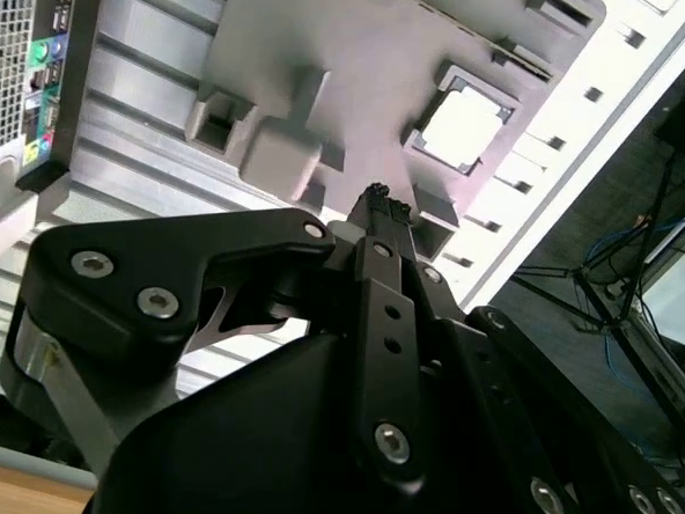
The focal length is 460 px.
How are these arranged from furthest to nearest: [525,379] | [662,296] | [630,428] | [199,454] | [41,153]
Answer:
[630,428] → [662,296] → [41,153] → [525,379] → [199,454]

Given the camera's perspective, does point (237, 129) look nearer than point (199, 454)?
No

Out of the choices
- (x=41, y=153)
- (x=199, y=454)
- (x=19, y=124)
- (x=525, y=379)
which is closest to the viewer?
(x=199, y=454)

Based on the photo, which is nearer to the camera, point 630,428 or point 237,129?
point 237,129

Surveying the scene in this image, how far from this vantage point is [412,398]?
0.243 feet

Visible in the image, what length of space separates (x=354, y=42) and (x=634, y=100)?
0.201 metres

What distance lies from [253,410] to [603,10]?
12.07 inches

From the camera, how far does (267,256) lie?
10.0 cm

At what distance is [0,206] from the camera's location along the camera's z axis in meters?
0.291

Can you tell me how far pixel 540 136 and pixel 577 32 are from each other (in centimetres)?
8.0

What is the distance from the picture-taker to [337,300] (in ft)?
0.356

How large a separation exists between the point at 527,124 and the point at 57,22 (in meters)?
0.309

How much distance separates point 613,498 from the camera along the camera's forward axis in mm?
78

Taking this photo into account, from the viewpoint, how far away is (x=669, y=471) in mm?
1897

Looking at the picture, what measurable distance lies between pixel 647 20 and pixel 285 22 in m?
0.233

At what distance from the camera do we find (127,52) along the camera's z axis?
31.0 centimetres

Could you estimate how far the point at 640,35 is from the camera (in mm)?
294

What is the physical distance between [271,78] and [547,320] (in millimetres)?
1421

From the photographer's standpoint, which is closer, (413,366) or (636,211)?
(413,366)

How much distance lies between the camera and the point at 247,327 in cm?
10.7

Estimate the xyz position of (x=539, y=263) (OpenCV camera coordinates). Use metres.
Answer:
(0.604, 0.019, 1.399)

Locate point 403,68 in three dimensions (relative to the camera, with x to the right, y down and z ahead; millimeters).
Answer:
(41, -126, 304)

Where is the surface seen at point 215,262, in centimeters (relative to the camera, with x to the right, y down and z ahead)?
(-2.4, 0.1, 8.9)
